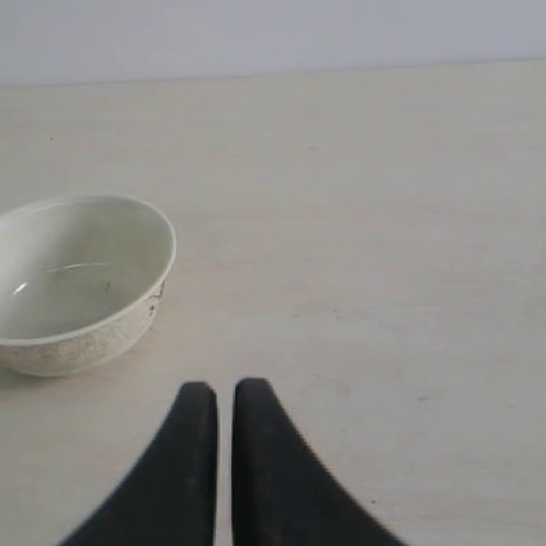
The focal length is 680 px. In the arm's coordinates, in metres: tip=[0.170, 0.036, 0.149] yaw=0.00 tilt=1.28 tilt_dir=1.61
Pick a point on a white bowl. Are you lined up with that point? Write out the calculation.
White bowl: pixel (56, 282)
Spot straight below the gripper: below the picture
Gap right in the picture ≈ -0.118 m
Gap up in the picture ≈ 0.240 m
Picture right, in the arm's axes = (cos(yaw), sin(yaw)) = (cos(0.00), sin(0.00)) = (1.000, 0.000)
Picture up, in the arm's axes = (-sin(yaw), cos(yaw)) = (0.000, 1.000)
Move = gap right × picture right + gap up × picture up = -0.118 × (1.000, 0.000) + 0.240 × (0.000, 1.000) = (-0.118, 0.240) m
Goal = tip + move = (0.170, 0.036) + (-0.118, 0.240) = (0.052, 0.276) m
Distance to move = √((-0.118)² + 0.240²) = 0.267 m
Lined up (within 0.02 m)? 0.267 ≥ 0.02, so no
